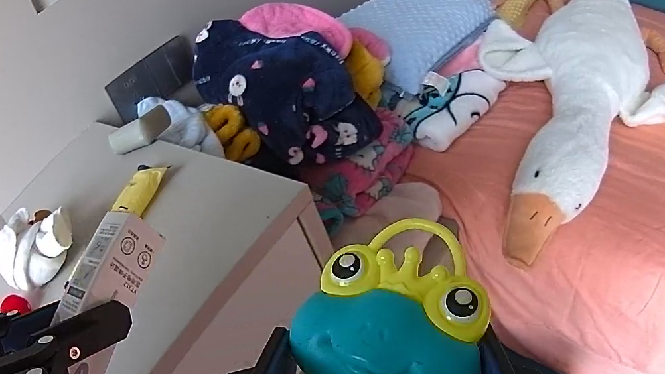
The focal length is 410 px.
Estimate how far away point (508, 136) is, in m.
0.729
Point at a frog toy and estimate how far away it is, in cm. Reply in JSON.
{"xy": [383, 333], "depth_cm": 10.0}
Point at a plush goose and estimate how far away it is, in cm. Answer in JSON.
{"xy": [590, 55], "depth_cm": 67.8}
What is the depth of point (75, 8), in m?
0.427
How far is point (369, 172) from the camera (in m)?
0.628
